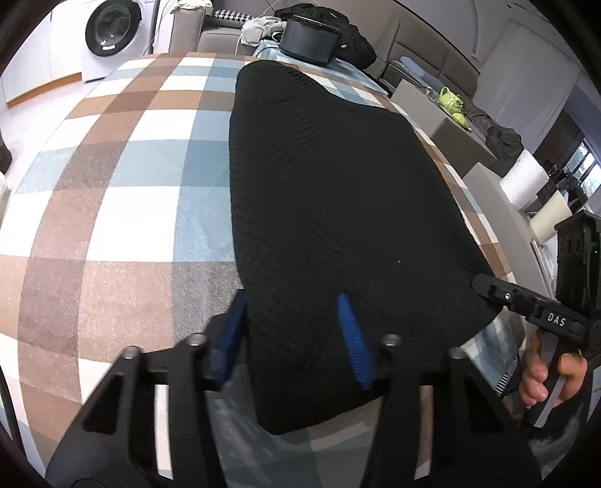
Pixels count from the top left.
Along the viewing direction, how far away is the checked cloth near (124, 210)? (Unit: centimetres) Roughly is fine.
15 centimetres

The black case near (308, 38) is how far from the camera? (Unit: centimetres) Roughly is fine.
73 centimetres

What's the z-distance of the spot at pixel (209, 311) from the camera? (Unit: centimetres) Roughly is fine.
13 centimetres

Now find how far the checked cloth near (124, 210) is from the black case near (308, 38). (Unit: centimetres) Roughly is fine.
105 centimetres

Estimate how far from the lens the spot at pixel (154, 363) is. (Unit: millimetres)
63 millimetres

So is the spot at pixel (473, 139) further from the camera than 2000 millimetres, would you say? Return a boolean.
False

